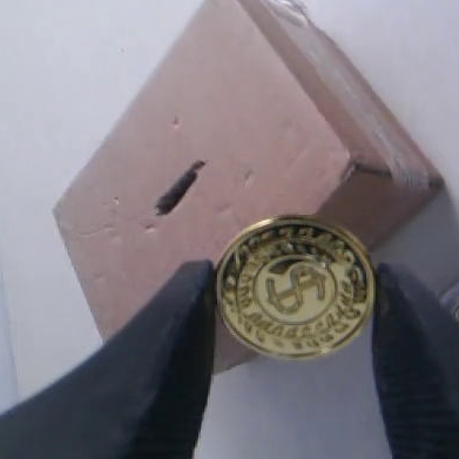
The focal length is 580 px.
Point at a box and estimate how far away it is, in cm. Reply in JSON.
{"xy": [254, 95], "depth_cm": 28.8}
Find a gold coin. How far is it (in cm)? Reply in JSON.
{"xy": [295, 282], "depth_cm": 12.3}
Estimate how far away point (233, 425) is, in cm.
41.3
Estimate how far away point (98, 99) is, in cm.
54.5
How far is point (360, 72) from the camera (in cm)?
37.7
